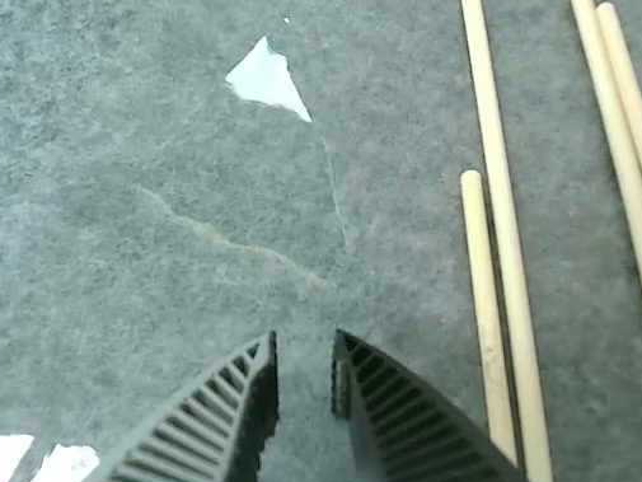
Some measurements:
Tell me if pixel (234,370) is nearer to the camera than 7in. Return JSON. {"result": true}
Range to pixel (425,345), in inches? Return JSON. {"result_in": 6.1}
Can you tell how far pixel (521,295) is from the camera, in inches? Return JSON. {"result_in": 6.0}
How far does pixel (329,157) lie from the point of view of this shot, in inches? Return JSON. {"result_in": 6.8}
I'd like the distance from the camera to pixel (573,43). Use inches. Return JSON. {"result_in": 7.1}
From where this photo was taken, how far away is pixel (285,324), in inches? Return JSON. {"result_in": 6.2}
